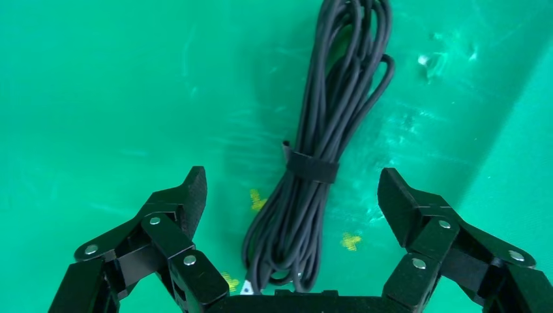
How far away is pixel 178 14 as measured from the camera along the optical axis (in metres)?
0.159

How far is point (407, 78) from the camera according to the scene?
160 millimetres

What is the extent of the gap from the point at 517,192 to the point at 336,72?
0.133 meters

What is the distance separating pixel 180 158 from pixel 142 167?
0.025 m

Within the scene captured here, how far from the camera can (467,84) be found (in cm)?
15.9

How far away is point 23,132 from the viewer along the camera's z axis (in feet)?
0.579

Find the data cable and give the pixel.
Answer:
(324, 153)

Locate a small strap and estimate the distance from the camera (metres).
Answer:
(313, 167), 0.148 metres

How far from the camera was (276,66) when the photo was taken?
16.2cm

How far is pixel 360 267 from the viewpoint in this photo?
183 millimetres

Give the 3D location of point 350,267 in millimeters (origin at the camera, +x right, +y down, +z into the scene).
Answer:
(47, 69, 183)

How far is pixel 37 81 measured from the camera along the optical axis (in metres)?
0.170

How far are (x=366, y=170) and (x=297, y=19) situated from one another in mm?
95

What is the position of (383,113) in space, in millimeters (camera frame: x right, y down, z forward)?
(62, -27, 165)

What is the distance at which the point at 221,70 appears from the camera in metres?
0.164

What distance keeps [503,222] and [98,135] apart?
256 mm
